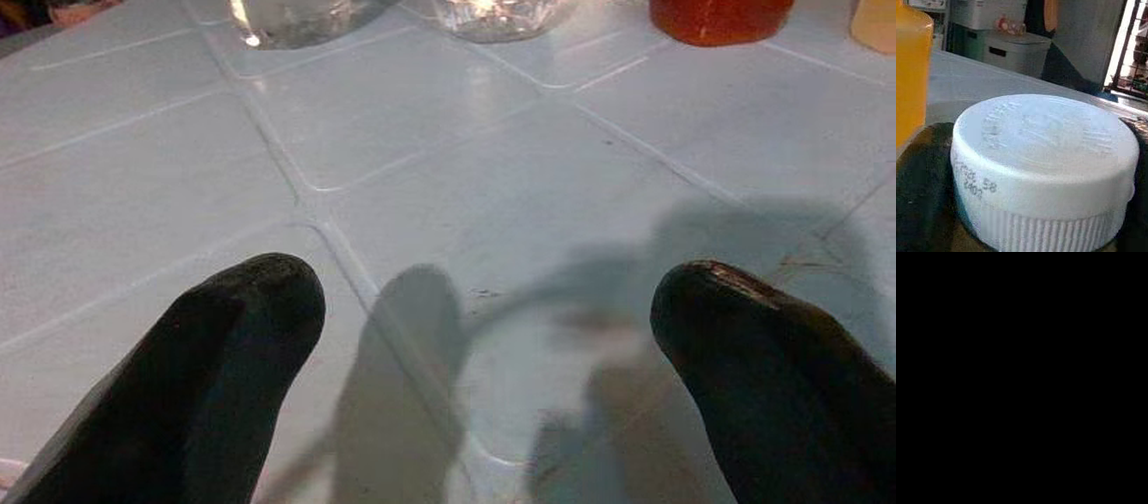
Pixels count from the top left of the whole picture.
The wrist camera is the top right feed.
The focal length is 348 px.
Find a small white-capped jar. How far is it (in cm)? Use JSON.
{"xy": [1043, 165], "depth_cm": 5.9}
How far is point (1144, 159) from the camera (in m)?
0.069
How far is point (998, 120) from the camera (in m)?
0.073
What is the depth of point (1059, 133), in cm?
7.0
